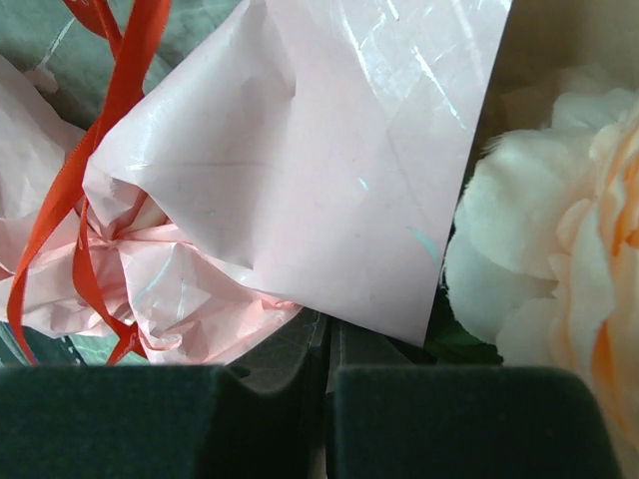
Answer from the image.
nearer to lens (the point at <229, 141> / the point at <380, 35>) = point at <380, 35>
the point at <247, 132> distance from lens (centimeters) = 8
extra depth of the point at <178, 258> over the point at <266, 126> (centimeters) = 5
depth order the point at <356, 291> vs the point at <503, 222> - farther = point at <356, 291>
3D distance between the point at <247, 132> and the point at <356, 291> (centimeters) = 4
